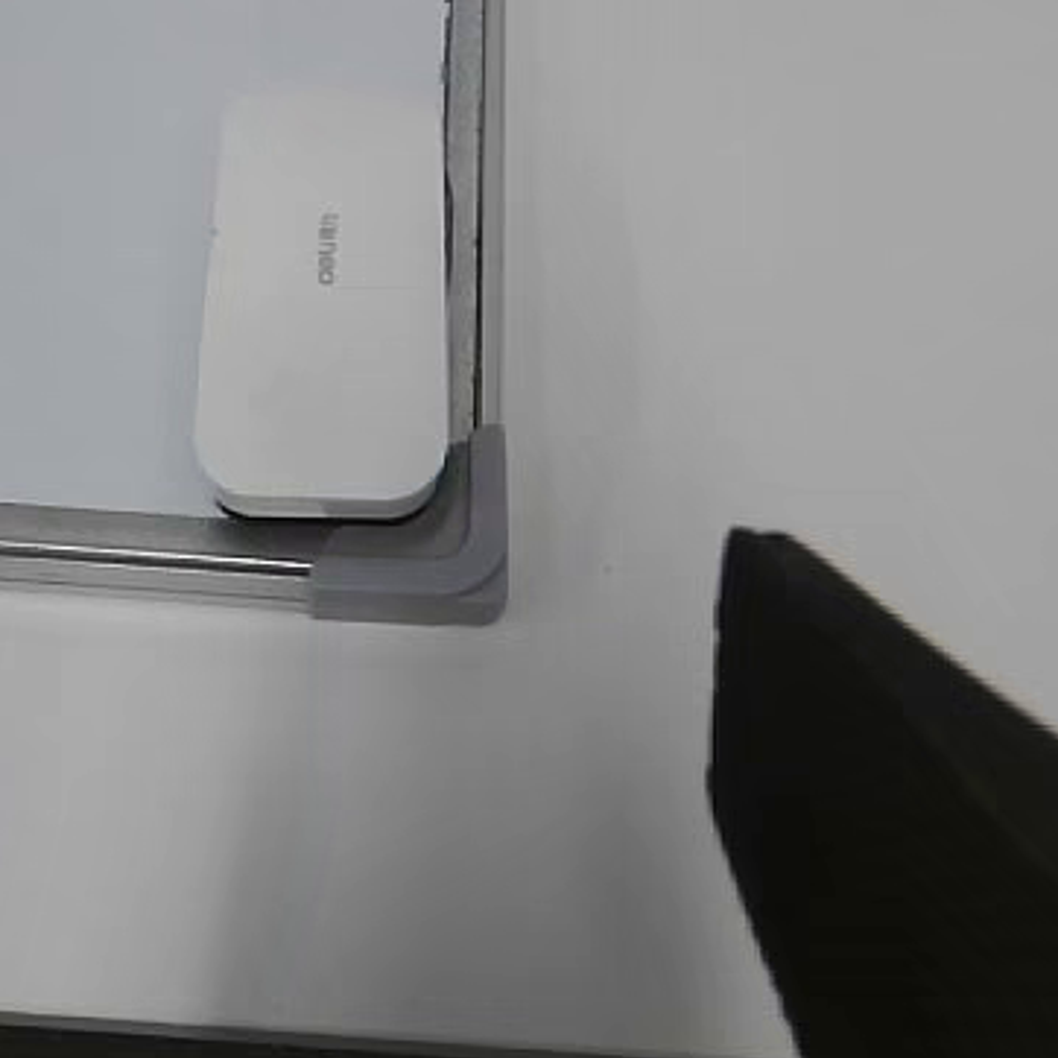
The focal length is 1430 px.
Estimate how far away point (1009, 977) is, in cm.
7.5
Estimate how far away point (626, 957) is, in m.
0.303
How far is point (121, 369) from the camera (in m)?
0.378
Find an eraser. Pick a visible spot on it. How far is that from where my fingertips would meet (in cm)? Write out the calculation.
Where the fingertips would meet: pixel (334, 636), depth ≈ 12.1 cm
Eraser: pixel (325, 302), depth ≈ 35.8 cm
Forward = object depth - fingertip depth = 35.8 - 12.1 = 23.7 cm
Right of the fingertips ≈ -0.5 cm
Down from the fingertips ≈ -3.4 cm
Distance = √(forward² + right² + down²) = √(23.7² + (-0.5)² + (-3.4)²) = 23.9 cm
